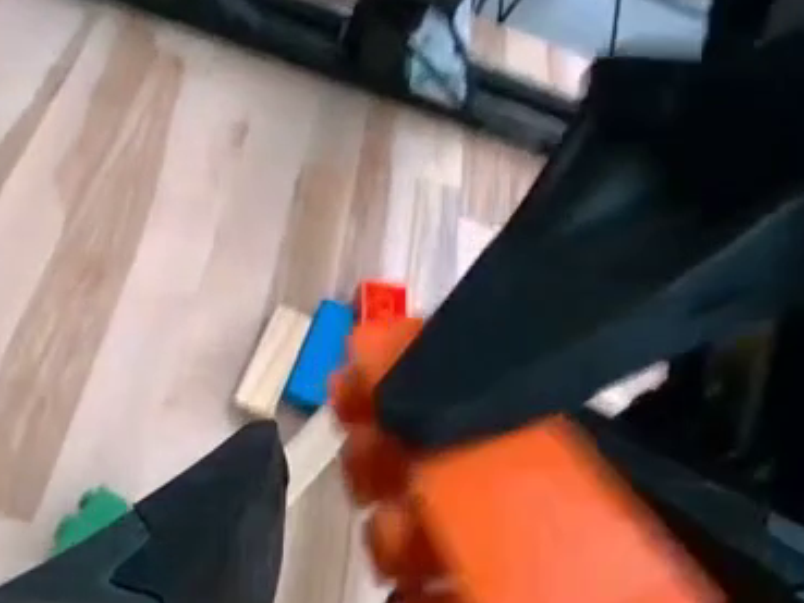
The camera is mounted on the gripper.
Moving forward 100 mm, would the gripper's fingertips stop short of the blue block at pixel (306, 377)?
Yep
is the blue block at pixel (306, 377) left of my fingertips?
Yep
